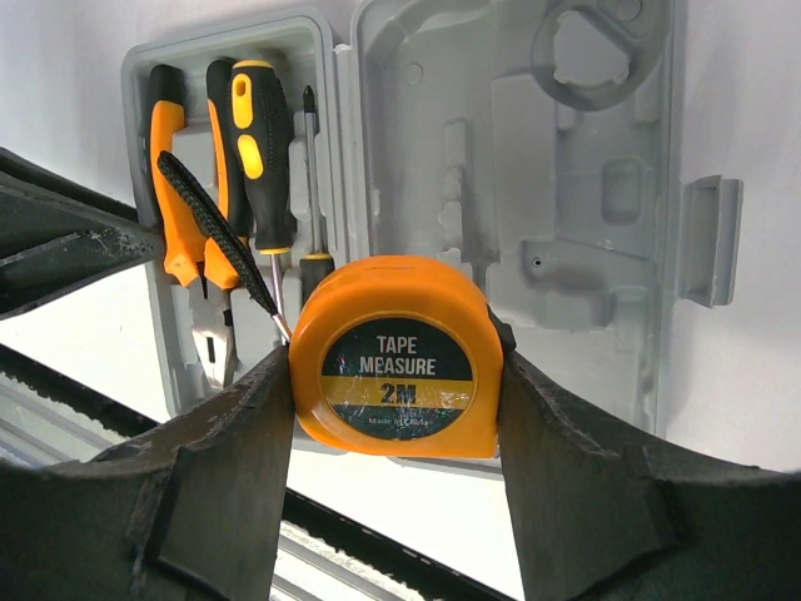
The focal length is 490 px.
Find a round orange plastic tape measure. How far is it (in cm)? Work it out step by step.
Pixel: (397, 357)
Opposite edges: (289, 356), (502, 356)
Span in pixels = 502 - 289 = 213 px
Real span ≈ 5.7 cm
Distance = focal length × real span / span in pixels = 490 × 5.7 / 213 = 13.1 cm
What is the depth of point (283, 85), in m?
0.224
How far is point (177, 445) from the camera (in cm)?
7.9
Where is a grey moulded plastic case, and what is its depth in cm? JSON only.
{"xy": [526, 187], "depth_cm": 19.6}
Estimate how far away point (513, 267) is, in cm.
19.9
